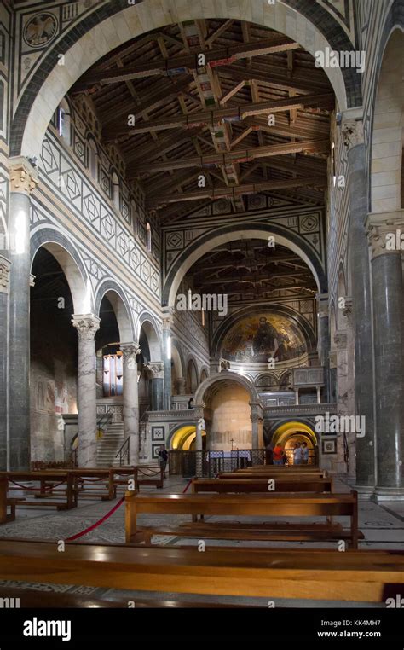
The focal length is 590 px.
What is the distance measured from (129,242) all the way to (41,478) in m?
15.8

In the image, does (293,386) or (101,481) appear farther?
(293,386)

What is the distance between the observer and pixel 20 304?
1391cm

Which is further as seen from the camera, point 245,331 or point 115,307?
point 245,331

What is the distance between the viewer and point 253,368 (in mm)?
44438

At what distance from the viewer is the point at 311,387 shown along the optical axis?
29.1m

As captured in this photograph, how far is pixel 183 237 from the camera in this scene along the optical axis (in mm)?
30359

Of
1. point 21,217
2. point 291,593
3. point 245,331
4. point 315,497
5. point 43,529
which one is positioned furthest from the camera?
point 245,331

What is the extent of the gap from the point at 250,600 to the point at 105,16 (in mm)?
15243

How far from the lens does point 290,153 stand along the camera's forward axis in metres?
24.4

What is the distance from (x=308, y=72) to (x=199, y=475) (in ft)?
45.7

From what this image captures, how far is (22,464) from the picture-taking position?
13.5m

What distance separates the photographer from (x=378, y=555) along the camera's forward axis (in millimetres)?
2486

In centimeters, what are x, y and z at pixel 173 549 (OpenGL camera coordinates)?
(-13, -100, -263)

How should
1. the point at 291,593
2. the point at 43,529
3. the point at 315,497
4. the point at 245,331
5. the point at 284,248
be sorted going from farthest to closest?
the point at 245,331, the point at 284,248, the point at 43,529, the point at 315,497, the point at 291,593

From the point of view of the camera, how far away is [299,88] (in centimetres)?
1948

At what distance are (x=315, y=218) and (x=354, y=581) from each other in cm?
2777

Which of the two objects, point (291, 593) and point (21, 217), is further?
point (21, 217)

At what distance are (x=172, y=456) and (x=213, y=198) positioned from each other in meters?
11.9

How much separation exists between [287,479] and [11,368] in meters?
8.72

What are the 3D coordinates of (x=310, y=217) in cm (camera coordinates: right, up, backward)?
(529, 525, -2886)

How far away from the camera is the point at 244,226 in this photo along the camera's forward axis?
97.8 feet

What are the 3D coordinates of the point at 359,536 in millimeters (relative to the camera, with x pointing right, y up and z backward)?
(1446, -1940, -5453)
